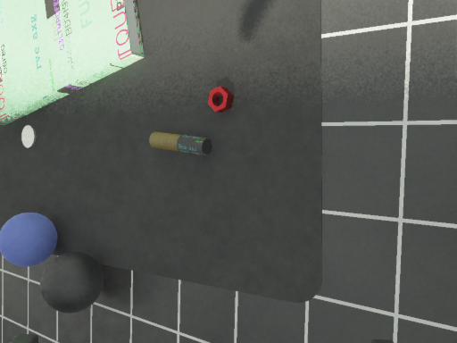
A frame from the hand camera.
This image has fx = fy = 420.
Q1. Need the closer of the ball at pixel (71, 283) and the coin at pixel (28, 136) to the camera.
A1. the ball

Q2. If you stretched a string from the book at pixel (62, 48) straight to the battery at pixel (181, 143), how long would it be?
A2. about 0.141m

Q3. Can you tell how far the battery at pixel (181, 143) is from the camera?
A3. about 0.258m

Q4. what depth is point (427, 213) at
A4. about 0.190m

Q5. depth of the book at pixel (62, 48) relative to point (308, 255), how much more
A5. about 0.101m

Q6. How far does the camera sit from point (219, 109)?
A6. about 0.246m

